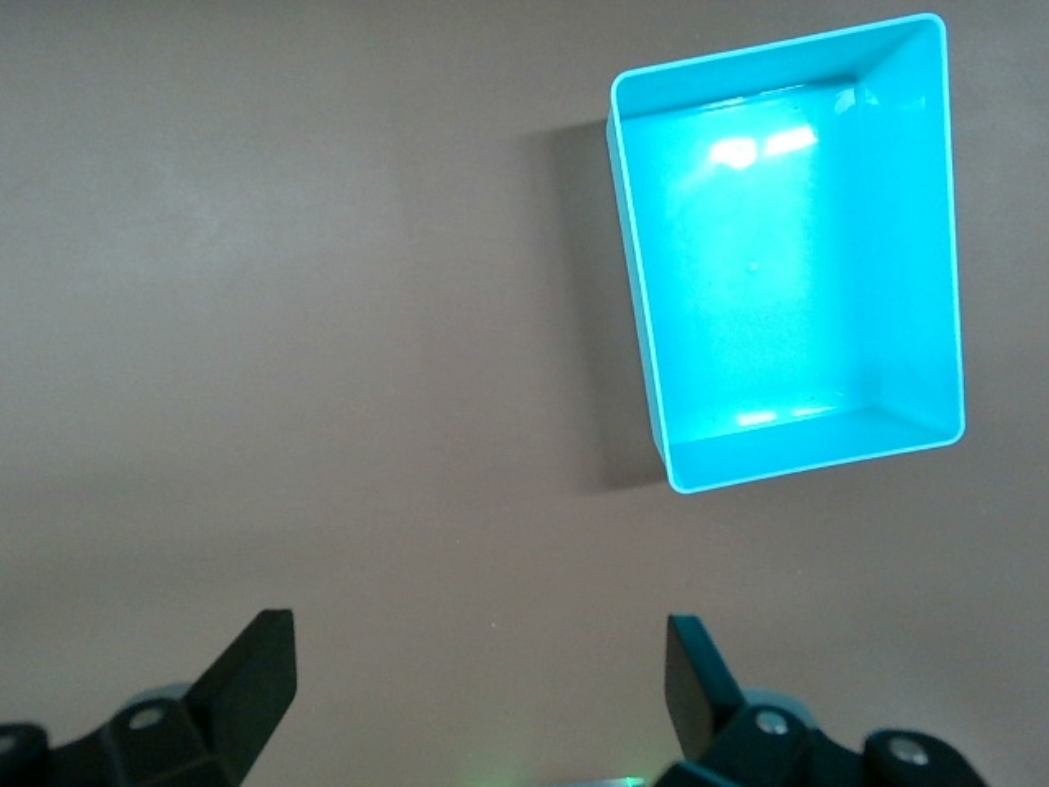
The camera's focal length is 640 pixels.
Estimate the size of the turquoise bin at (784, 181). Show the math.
Actual size ≈ 33.0 cm
Opposite edges: (770, 44), (834, 463)
Apparent size = √((834 − 770)² + (463 − 44)²) = 424 px
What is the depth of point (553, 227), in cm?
57.1
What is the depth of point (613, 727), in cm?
67.1
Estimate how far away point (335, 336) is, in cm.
58.6
